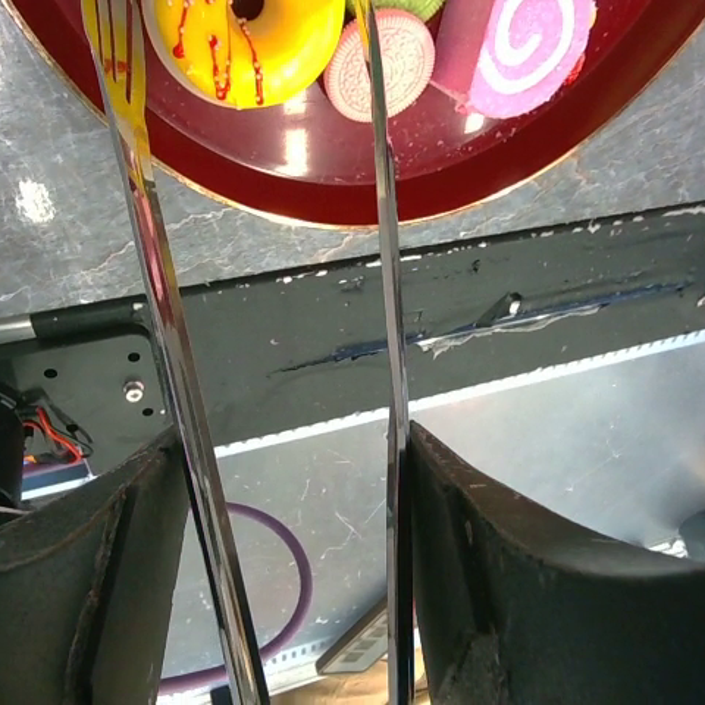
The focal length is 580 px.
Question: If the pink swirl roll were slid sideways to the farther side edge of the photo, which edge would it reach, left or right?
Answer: Left

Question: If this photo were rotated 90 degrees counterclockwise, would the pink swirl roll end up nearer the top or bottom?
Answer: Top

